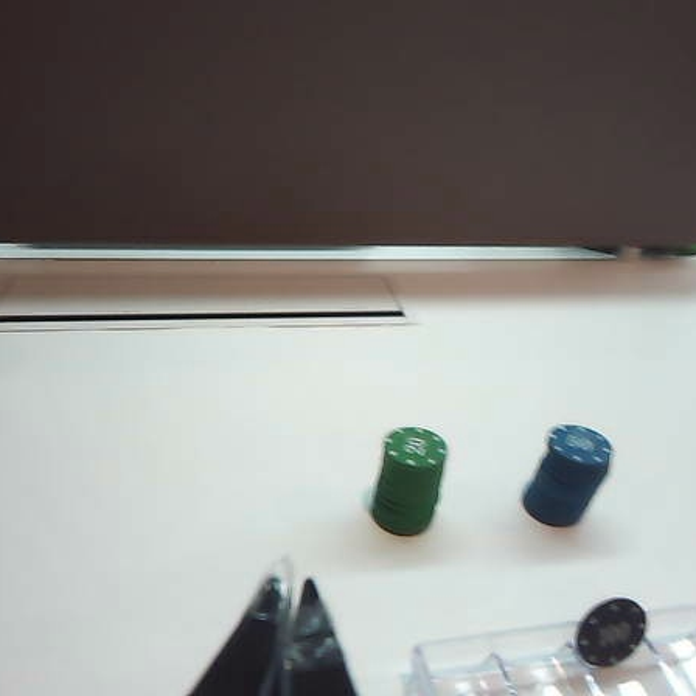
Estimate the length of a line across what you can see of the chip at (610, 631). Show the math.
Physical size ≈ 3.9 cm
Endpoints: (582, 660), (639, 604)
Size in the image = √((639 - 582)² + (660 - 604)²) = 80 px
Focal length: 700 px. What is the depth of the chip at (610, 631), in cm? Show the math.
Depth = focal length × physical size / size in the image = 700 × 3.9 / 80 = 34.1 cm
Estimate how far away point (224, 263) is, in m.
0.76
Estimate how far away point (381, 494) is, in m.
0.42
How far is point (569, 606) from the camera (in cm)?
38.7
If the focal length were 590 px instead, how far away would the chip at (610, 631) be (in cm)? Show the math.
Depth = focal length × physical size / size in the image = 590 × 3.9 / 80 = 28.8 cm
